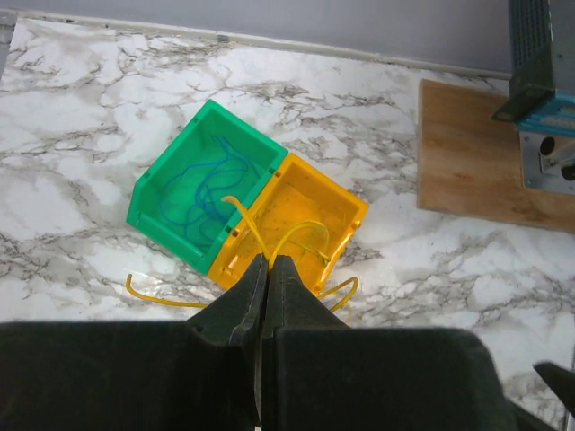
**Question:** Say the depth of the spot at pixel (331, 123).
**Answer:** 54.4 centimetres.

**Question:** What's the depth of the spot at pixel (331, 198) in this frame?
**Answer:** 45.5 centimetres.

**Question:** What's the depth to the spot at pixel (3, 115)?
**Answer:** 47.3 centimetres.

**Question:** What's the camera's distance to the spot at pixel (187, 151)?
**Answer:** 44.5 centimetres.

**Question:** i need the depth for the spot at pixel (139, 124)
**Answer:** 49.8 centimetres.

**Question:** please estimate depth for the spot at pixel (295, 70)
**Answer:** 55.8 centimetres.

